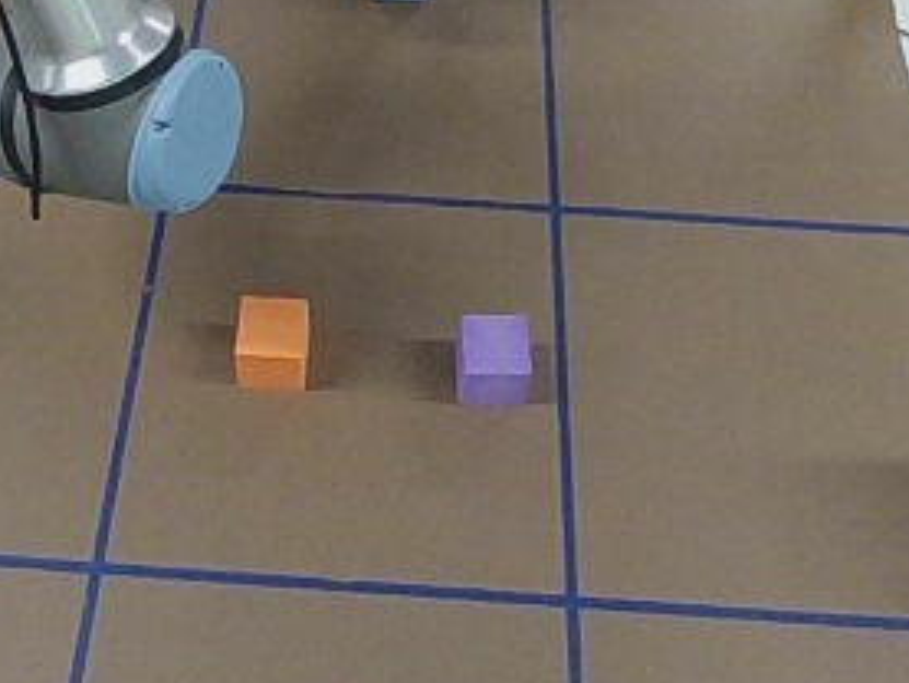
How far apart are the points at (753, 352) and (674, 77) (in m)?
0.344
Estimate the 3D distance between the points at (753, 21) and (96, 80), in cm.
88.1
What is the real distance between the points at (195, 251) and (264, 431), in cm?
20.8
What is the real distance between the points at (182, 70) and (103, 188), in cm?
10.6
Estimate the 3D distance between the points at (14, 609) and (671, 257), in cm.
69.3
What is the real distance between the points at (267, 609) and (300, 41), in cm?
64.1
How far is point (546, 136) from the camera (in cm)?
128.9
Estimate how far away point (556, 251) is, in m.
1.204
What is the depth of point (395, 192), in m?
1.248
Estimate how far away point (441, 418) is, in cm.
109.7
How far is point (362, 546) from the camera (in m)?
1.029
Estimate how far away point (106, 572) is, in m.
1.018
